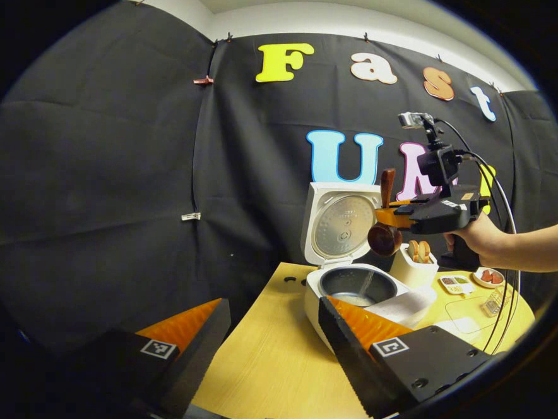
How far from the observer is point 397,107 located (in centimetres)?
69.2

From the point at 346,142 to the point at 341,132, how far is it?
53 millimetres

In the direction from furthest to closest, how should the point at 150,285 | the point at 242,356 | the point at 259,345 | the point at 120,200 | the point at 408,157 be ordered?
the point at 408,157 > the point at 150,285 > the point at 120,200 > the point at 259,345 > the point at 242,356

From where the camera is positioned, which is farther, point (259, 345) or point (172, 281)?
point (172, 281)

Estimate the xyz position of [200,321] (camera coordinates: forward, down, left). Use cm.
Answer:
(10.0, 7.9, 4.8)

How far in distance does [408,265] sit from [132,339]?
0.687m

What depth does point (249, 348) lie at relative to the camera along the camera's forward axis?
0.374m

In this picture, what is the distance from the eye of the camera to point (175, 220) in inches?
30.09

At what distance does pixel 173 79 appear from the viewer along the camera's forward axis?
600 mm

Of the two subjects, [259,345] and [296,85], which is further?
[296,85]

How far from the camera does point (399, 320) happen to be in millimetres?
258

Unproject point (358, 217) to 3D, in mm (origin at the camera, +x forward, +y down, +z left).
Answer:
(508, 23, -213)

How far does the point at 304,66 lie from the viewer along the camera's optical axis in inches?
28.47

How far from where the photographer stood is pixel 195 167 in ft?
2.751

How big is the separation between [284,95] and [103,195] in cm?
84.1

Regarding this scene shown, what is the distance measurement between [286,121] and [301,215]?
1.524 ft

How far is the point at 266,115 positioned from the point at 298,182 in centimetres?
37.0

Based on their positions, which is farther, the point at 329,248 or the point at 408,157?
the point at 408,157

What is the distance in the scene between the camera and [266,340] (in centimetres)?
40.5

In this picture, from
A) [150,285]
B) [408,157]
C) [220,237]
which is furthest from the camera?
[220,237]

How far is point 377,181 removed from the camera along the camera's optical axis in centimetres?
77.8

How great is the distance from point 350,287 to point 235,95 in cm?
99.9

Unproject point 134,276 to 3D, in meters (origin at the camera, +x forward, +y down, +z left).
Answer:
(0.555, 0.276, 0.516)
